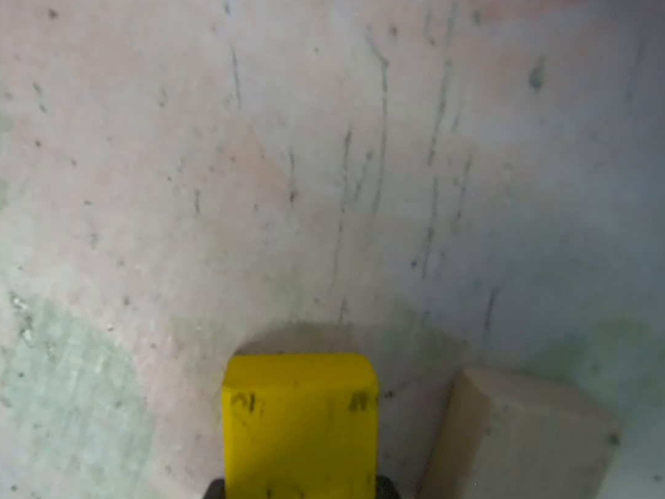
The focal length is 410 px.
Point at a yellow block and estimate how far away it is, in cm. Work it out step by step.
Position in the image: (299, 408)
Edges: (225, 484), (374, 484)
Size in pixels = 374 - 225 = 149 px
True size ≈ 2.8 cm
Distance from the camera = focal length * true size / size in pixels = 410 * 2.8 / 149 = 7.7 cm
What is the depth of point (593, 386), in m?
0.091
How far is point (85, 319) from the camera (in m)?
0.089
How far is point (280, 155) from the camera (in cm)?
8.0
